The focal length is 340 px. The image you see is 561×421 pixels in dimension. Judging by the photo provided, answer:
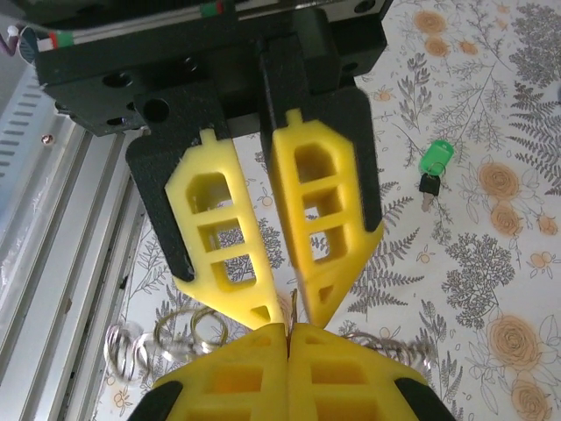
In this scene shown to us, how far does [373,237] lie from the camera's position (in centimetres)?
10.0

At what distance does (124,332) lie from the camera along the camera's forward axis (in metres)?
0.25

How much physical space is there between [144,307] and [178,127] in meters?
0.21

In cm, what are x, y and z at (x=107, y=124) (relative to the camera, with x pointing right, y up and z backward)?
(-5.3, 2.6, -10.2)

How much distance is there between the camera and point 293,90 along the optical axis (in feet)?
0.29

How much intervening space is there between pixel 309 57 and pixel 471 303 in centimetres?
26.8

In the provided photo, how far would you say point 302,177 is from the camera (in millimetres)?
105

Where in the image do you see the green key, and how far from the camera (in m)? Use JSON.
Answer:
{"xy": [436, 161], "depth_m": 0.321}

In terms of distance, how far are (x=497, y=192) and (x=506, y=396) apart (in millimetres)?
174

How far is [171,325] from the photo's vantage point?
0.26 m

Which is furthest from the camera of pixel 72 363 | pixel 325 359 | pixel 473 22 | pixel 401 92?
pixel 473 22

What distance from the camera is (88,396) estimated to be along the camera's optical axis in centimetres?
24.0

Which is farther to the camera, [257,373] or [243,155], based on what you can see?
[243,155]

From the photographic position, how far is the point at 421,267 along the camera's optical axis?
0.944 ft

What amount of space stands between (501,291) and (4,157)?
0.45 m

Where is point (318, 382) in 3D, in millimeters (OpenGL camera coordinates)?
(8, -36, -72)

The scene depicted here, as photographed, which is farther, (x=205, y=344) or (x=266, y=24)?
(x=205, y=344)

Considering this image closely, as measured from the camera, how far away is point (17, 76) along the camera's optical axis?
338mm
